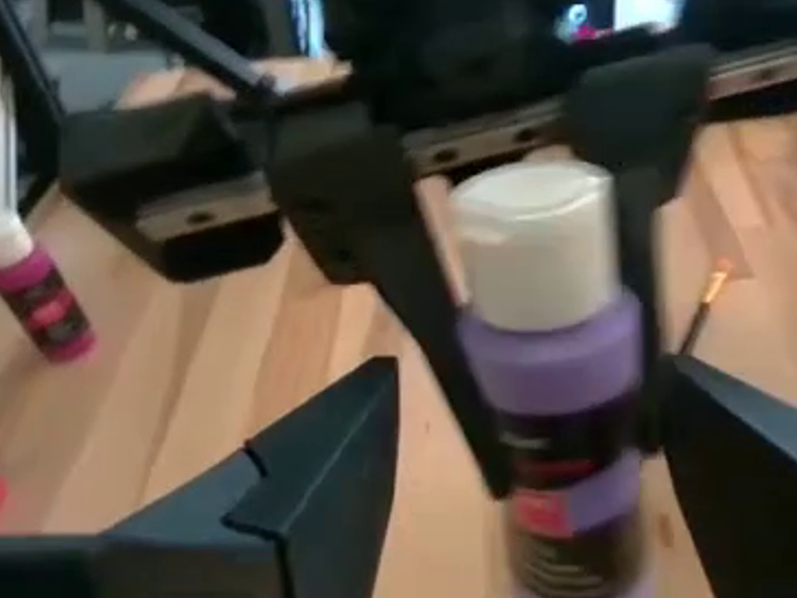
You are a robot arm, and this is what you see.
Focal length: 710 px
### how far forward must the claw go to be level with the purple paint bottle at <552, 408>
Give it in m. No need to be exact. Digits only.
0.01

